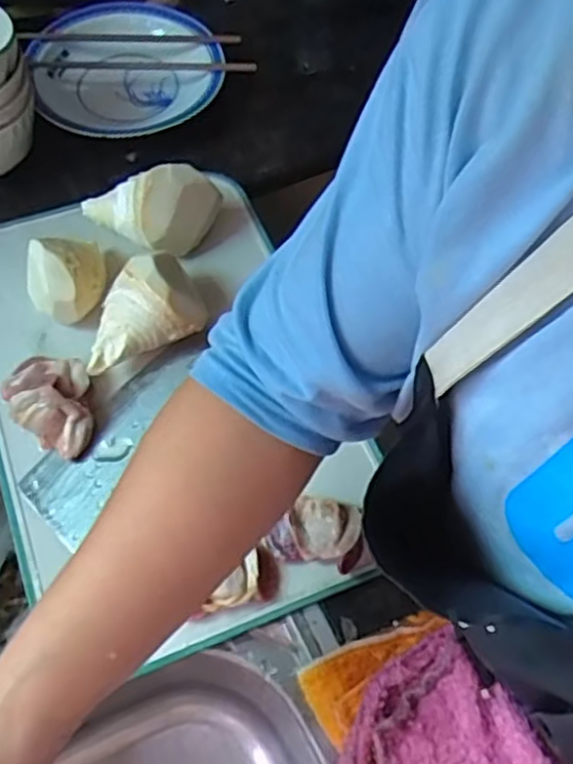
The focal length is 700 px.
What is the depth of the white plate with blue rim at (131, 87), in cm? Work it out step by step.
Opposite edges: (26, 56), (226, 56)
True size ≈ 20.8 cm
Apparent size = 226 - 26 = 200 px
Depth = focal length · true size / apparent size = 700 · 20.8 / 200 = 72.8 cm
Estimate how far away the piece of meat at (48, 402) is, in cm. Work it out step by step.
Opposite edges: (68, 359), (68, 460)
True size ≈ 7.8 cm
Apparent size = 460 - 359 = 101 px
Depth = focal length · true size / apparent size = 700 · 7.8 / 101 = 54.1 cm
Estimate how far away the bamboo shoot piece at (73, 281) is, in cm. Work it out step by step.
Opposite edges: (67, 238), (67, 324)
True size ≈ 7.0 cm
Apparent size = 324 - 238 = 86 px
Depth = focal length · true size / apparent size = 700 · 7.0 / 86 = 57.0 cm
